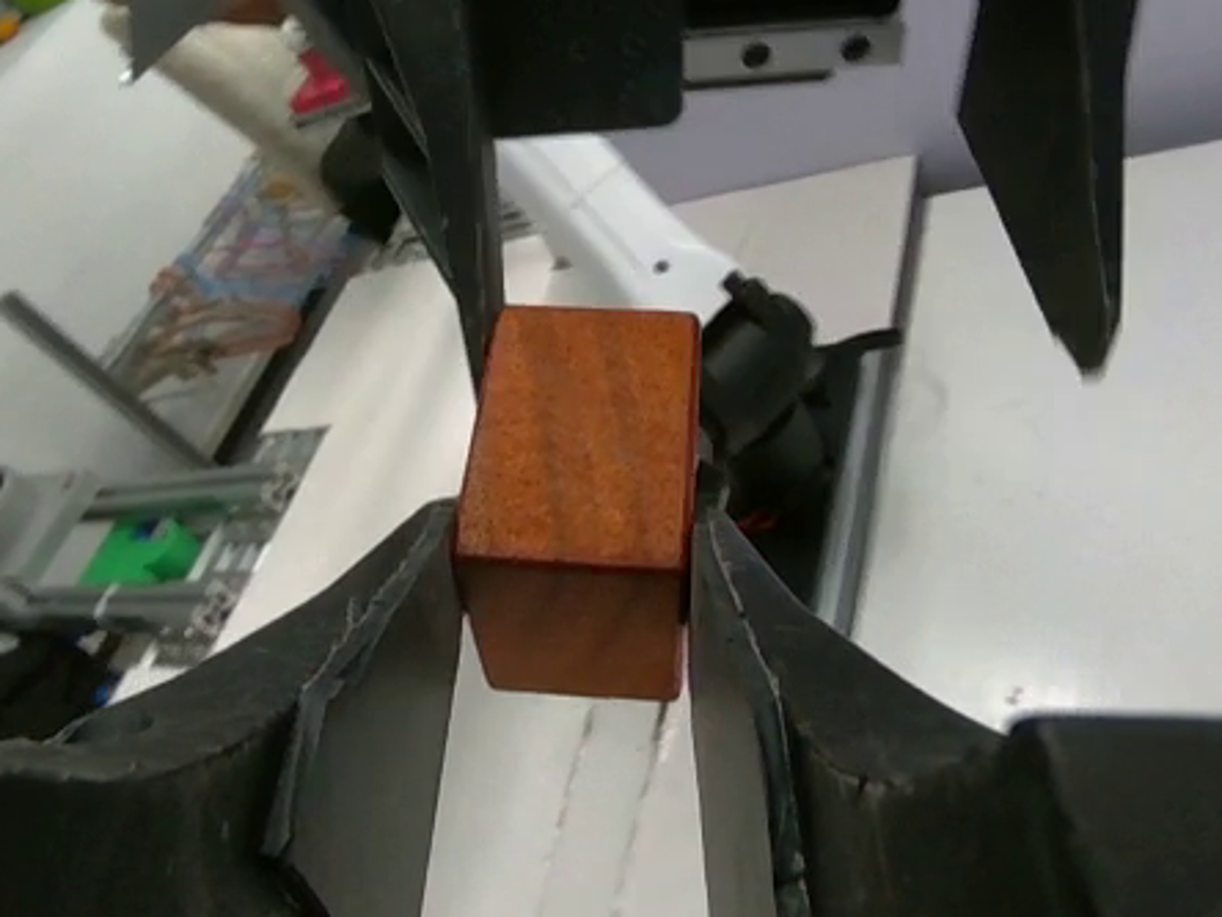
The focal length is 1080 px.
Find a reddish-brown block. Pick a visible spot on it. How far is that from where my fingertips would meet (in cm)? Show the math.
Where the fingertips would meet: pixel (575, 527), depth ≈ 14.9 cm
Reddish-brown block: pixel (576, 508), depth ≈ 13.5 cm
Forward = object depth - fingertip depth = 13.5 - 14.9 = -1.4 cm
Right of the fingertips ≈ 0.1 cm
Down from the fingertips ≈ -0.4 cm
Distance = √(forward² + right² + down²) = √((-1.4)² + 0.1² + (-0.4)²) = 1.5 cm
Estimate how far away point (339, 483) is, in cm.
91.1
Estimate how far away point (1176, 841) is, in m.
0.031
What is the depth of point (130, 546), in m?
0.965
